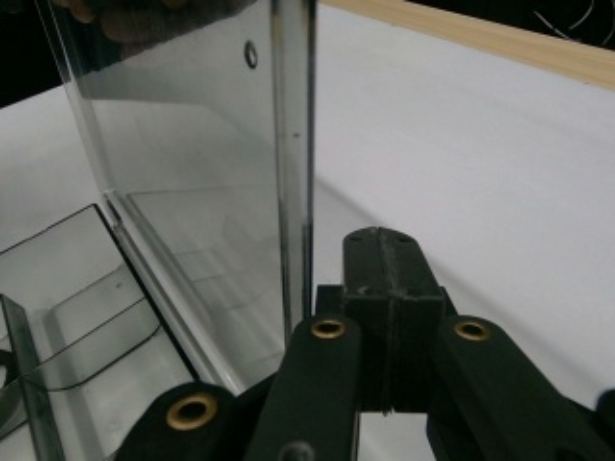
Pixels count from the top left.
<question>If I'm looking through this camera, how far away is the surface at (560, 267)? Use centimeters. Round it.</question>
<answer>19 centimeters, roughly.</answer>
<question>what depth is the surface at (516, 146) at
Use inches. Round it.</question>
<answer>It's roughly 10 inches from the lens.</answer>
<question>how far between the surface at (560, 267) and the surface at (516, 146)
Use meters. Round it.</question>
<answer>roughly 0.09 meters</answer>
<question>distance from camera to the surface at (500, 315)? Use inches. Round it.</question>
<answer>7 inches, roughly.</answer>
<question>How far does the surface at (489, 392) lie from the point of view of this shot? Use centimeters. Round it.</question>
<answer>5 centimeters or so.</answer>
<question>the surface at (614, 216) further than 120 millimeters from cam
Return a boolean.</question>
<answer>true</answer>
